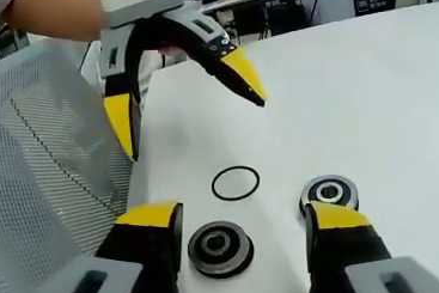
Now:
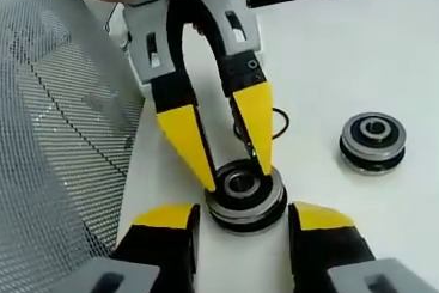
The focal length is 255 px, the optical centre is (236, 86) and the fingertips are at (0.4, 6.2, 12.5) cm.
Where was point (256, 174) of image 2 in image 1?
[228, 233]
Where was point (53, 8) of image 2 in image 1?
[41, 70]
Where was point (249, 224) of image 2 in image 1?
[224, 273]
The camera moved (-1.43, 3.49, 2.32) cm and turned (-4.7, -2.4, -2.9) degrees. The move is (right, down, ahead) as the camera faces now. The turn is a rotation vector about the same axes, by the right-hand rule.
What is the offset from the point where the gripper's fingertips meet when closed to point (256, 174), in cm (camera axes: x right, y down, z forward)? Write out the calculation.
Match in image 1: (228, 233)
Lens distortion: too large to triangulate
Estimated depth: about 13.0 cm
Right of the camera: about 1.1 cm
Down from the camera: about 4.7 cm
From the fingertips = (right, down, depth) - fingertips = (1.1, 4.7, 13.0) - (0.4, 6.2, 12.5) = (0.7, -1.5, 0.5) cm
Between the fingers? maybe
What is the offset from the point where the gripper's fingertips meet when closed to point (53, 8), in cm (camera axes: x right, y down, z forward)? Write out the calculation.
Match in image 1: (41, 70)
Lens distortion: too large to triangulate
Estimated depth: about 21.5 cm
Right of the camera: about -19.9 cm
Down from the camera: about -8.4 cm
From the fingertips = (right, down, depth) - fingertips = (-19.9, -8.4, 21.5) - (0.4, 6.2, 12.5) = (-20.3, -14.6, 9.0) cm
Between the fingers? no
